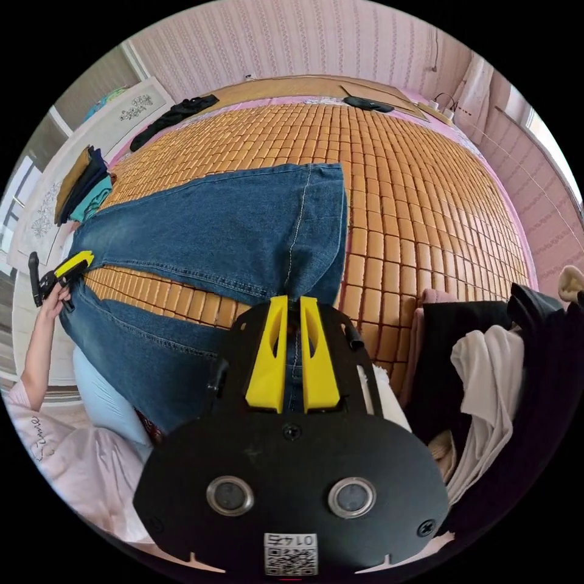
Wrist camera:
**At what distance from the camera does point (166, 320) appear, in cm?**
roughly 20.6 centimetres

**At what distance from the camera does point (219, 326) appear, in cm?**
roughly 20.6 centimetres

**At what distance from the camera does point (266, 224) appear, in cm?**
roughly 22.5 centimetres

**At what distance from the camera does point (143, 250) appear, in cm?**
roughly 24.7 centimetres

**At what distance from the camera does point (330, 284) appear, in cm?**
roughly 19.4 centimetres

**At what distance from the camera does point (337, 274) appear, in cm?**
roughly 19.6 centimetres

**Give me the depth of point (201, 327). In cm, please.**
roughly 19.9 centimetres

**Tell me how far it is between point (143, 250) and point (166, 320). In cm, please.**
roughly 17.0 centimetres

